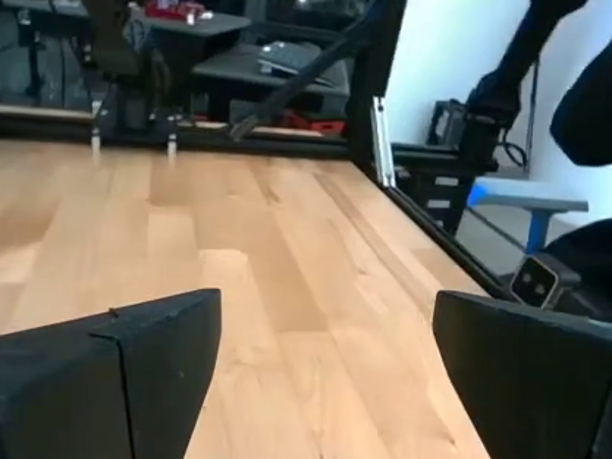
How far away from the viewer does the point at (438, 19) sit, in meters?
3.927
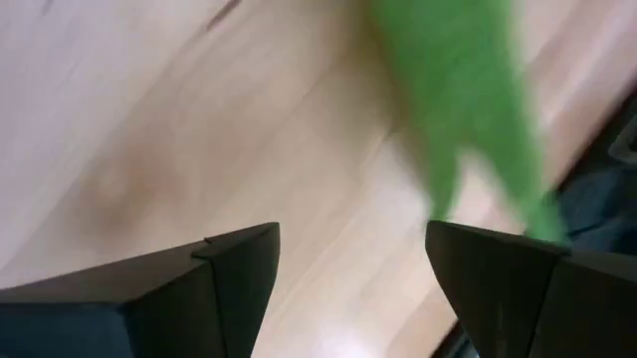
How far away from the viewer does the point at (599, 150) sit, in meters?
0.243
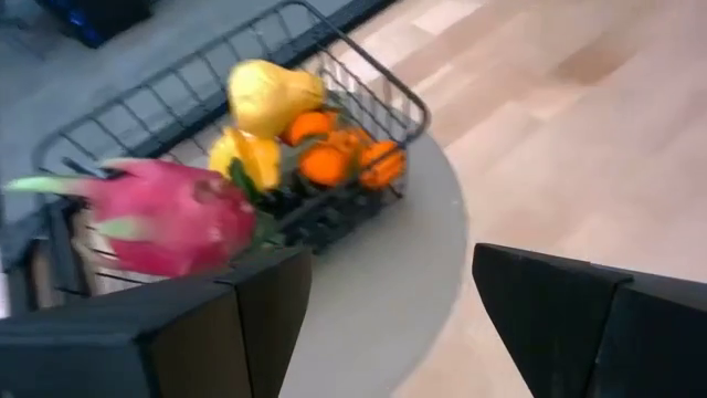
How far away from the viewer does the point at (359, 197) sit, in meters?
0.315
